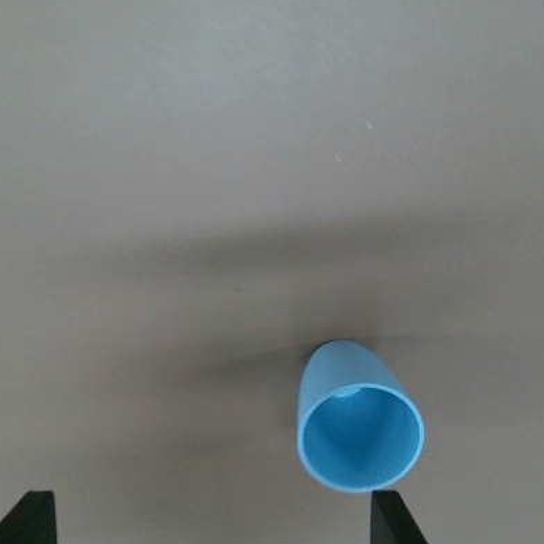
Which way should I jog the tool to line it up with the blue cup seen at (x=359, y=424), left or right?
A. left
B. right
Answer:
B.
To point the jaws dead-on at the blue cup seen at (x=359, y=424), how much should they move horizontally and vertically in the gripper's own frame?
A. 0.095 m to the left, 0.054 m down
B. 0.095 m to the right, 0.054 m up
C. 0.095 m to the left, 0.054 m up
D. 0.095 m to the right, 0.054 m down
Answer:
D.
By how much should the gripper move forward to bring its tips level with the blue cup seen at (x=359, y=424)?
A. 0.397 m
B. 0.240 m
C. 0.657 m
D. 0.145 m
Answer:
B.
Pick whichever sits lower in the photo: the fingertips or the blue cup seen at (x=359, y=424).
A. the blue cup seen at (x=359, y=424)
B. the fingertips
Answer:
B.
